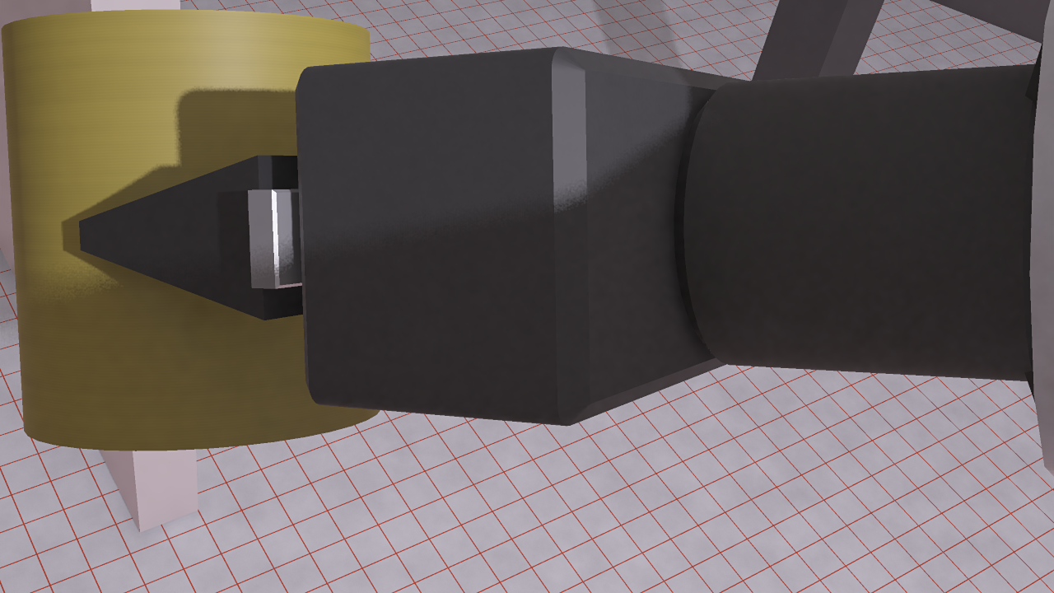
The mug seen at (116, 147) is how far from the camera?
Answer: That's 242 mm.
The point at (1019, 235) is how far from the camera?
Answer: That's 183 mm.
The point at (142, 277) is how far from the camera?
Answer: That's 244 mm.
The point at (605, 389) is how far from the camera?
Answer: That's 190 mm.
